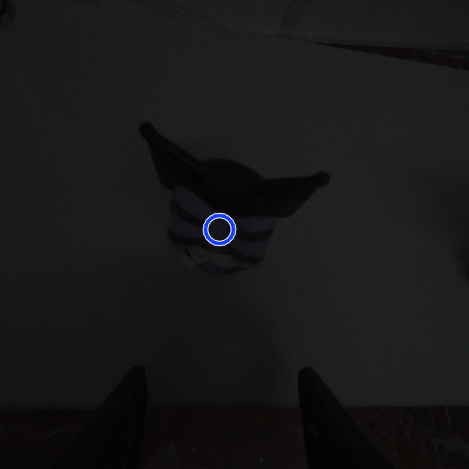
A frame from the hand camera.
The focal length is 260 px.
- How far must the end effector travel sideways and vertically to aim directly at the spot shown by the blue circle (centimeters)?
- Left by 0.1 centimetres / up by 5.6 centimetres
